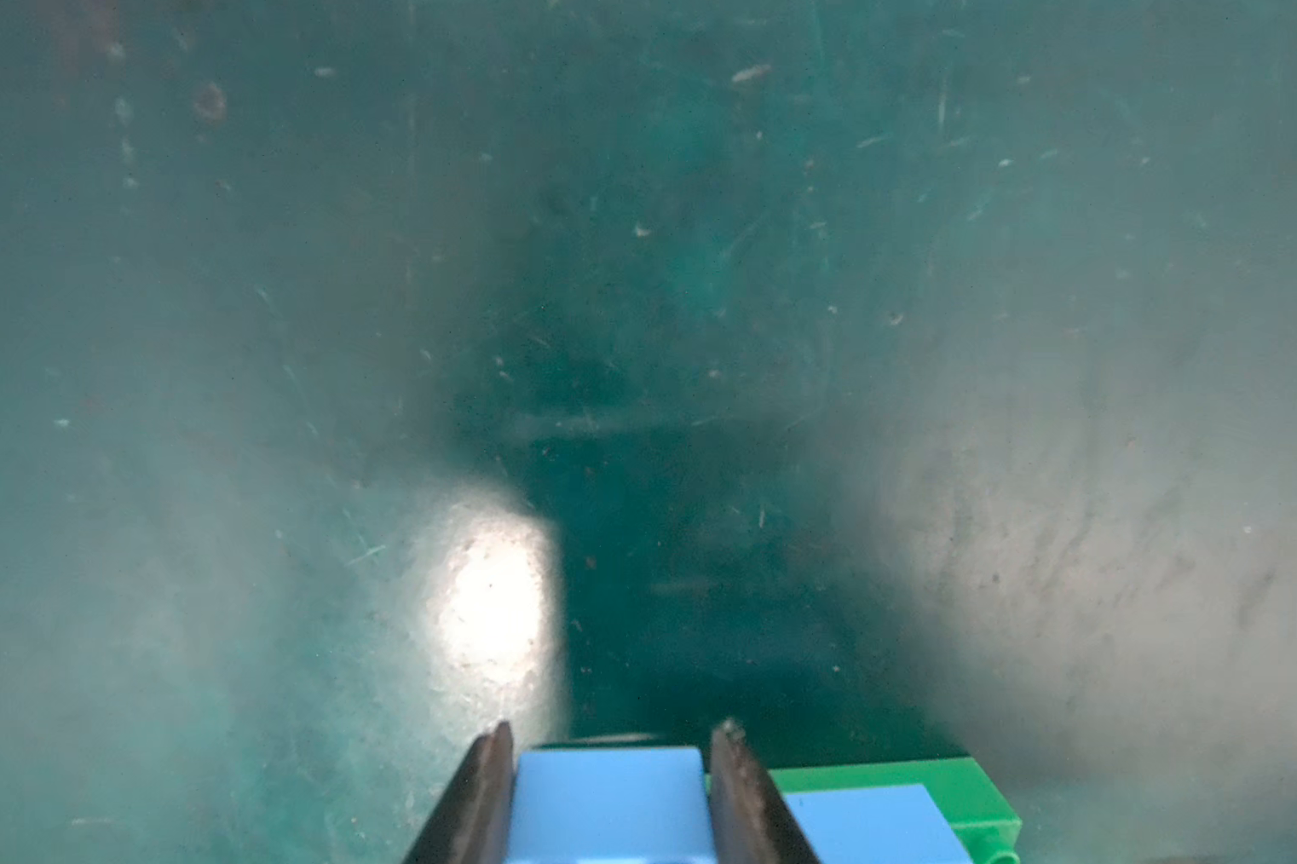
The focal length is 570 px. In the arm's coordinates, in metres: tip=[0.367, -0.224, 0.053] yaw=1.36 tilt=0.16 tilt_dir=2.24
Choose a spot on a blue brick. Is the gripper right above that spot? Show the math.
Blue brick: pixel (608, 807)
Spot straight below the gripper: (618, 778)
Offset right in the picture ≈ -0.002 m
Offset up in the picture ≈ 0.002 m
Picture right, in the arm's axes = (cos(yaw), sin(yaw)) = (cos(1.36), sin(1.36)) = (0.209, 0.978)
Picture up, in the arm's axes = (-sin(yaw), cos(yaw)) = (-0.978, 0.209)
Move = offset right × picture right + offset up × picture up = -0.002 × (0.209, 0.978) + 0.002 × (-0.978, 0.209) = (-0.002, -0.002) m
Goal = tip + move = (0.367, -0.224) + (-0.002, -0.002) = (0.365, -0.226) m
Distance to move = √((-0.002)² + (-0.002)²) = 0.003 m
Lined up (within 0.02 m)? 0.003 < 0.02, so yes
